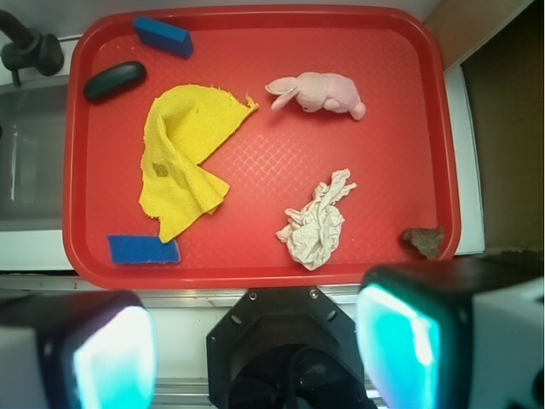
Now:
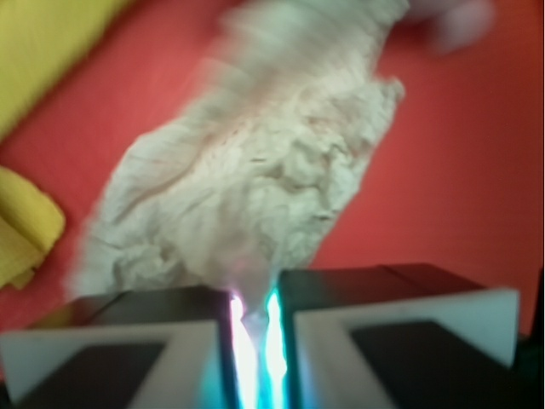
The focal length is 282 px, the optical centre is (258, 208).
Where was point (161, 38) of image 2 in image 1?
[265, 120]
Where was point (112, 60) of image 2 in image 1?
[249, 128]
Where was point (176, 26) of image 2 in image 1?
[271, 116]
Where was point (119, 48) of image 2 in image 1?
[251, 123]
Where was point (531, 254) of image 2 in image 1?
[417, 194]
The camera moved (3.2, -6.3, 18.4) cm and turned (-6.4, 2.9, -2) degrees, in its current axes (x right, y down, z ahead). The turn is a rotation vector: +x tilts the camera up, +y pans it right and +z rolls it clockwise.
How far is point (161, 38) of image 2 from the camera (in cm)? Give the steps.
Match in image 1: (265, 120)
Lens distortion: too large to triangulate
Estimated depth ≈ 9.8 cm
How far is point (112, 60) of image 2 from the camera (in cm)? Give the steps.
Match in image 1: (249, 128)
Lens distortion: too large to triangulate
Estimated depth ≈ 9.8 cm
